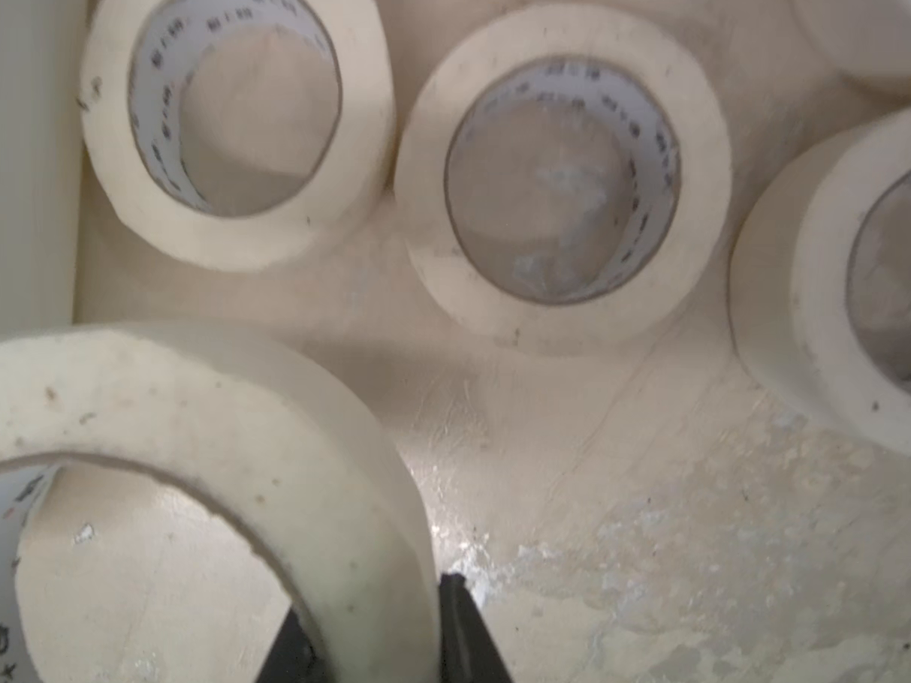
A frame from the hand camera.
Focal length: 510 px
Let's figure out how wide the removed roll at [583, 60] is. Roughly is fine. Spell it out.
Twelve centimetres.

